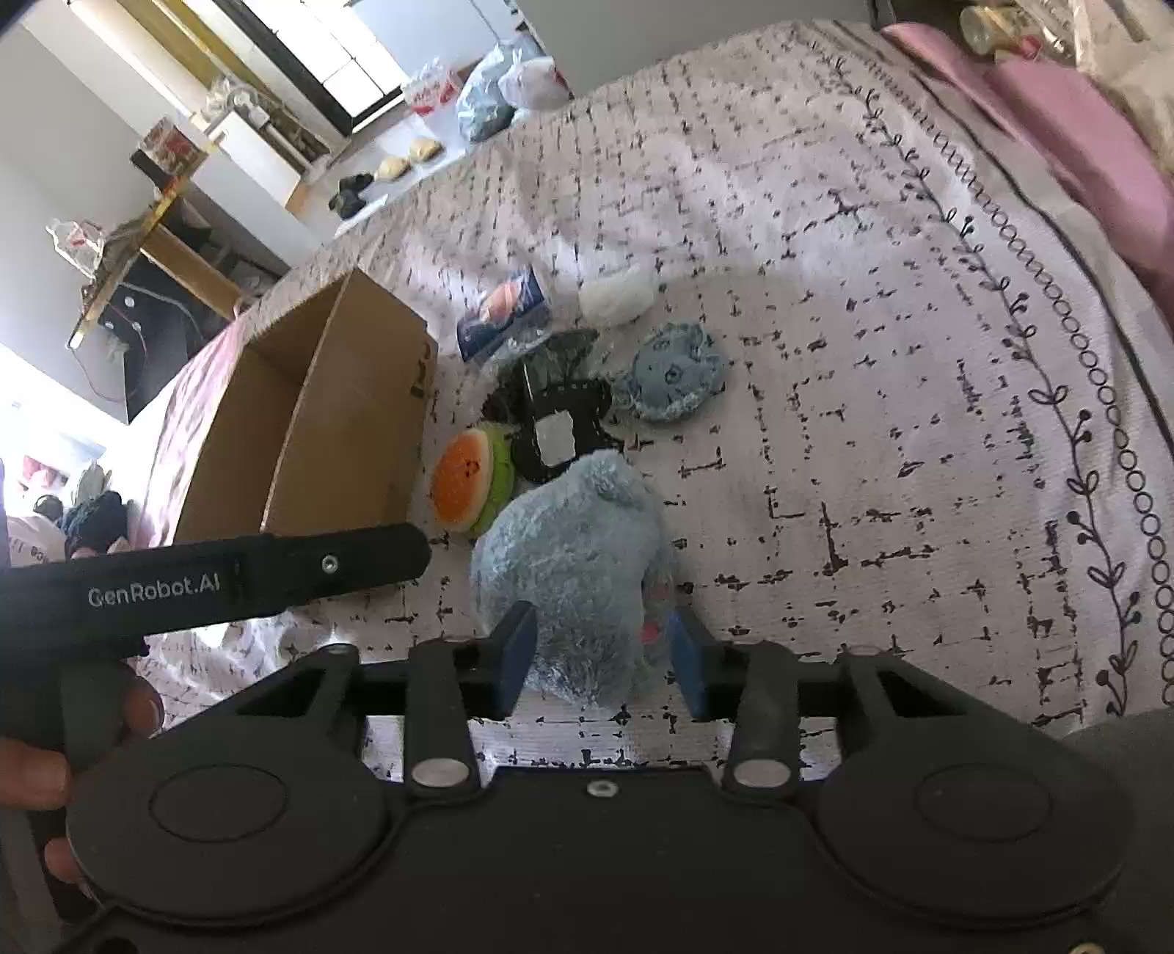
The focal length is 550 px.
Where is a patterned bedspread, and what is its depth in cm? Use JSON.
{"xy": [927, 465], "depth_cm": 21.1}
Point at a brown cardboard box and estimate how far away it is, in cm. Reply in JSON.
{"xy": [312, 445], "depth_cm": 26.8}
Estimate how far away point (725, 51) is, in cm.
43.0
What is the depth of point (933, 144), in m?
0.27
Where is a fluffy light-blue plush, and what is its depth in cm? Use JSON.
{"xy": [580, 548], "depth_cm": 19.4}
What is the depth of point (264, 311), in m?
0.67
